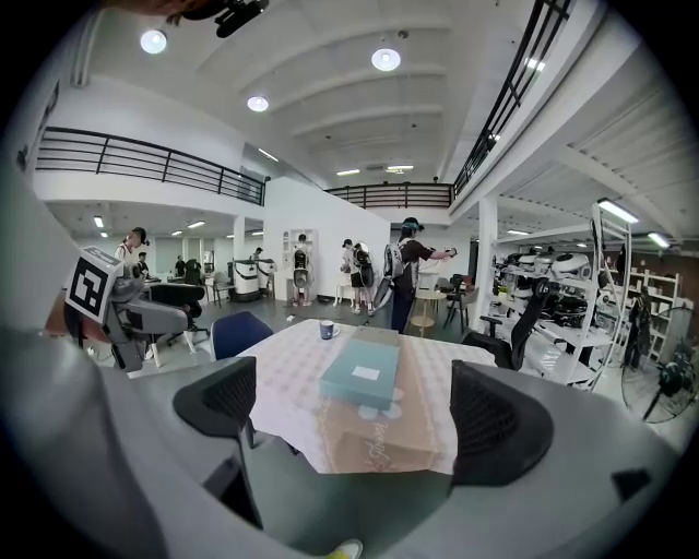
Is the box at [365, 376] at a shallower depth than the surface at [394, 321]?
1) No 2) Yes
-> 2
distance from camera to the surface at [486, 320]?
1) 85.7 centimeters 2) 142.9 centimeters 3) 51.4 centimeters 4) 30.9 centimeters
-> 2
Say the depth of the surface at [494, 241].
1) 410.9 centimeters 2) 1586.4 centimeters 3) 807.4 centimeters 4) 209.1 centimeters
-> 4
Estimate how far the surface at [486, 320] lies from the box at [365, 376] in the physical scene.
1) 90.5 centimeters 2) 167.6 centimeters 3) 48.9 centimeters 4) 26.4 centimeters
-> 2
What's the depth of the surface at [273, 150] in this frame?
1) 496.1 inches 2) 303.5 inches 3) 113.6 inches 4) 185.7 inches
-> 4
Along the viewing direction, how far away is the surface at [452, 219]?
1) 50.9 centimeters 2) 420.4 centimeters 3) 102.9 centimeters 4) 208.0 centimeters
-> 2
